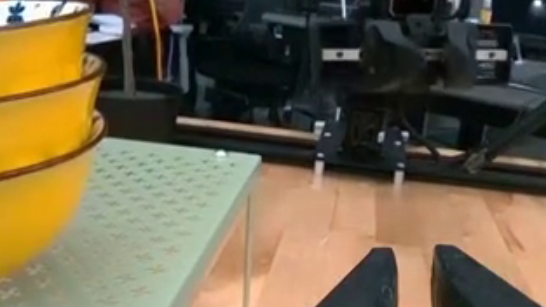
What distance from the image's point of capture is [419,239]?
578 millimetres

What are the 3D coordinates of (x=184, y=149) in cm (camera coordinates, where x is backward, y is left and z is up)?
(-35.8, 5.2, 0.2)

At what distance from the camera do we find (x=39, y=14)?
20.9 centimetres

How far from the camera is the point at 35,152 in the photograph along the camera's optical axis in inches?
6.44

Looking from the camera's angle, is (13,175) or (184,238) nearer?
(13,175)

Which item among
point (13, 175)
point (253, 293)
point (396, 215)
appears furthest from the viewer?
point (396, 215)

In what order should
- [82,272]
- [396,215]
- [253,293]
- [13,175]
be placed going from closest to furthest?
[13,175] → [82,272] → [253,293] → [396,215]

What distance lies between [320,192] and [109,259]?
480 millimetres

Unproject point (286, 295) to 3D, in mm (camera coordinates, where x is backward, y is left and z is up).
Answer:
(-462, -12, -116)

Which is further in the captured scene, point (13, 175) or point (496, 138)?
point (496, 138)

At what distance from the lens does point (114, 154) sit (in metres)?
0.343

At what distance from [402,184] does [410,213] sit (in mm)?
97

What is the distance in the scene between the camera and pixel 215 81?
2858 mm

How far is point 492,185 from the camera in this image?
74.5cm

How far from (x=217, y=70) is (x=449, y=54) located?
2381 mm

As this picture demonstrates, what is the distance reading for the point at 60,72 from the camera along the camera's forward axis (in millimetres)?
165

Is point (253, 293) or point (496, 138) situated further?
point (496, 138)

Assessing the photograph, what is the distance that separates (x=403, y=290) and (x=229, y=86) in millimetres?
2418

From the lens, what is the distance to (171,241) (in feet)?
0.781

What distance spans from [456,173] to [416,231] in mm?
191

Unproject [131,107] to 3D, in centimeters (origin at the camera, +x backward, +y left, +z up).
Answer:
(-64.9, 15.0, 4.9)

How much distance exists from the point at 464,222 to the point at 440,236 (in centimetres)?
5.9

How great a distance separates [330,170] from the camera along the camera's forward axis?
770 mm
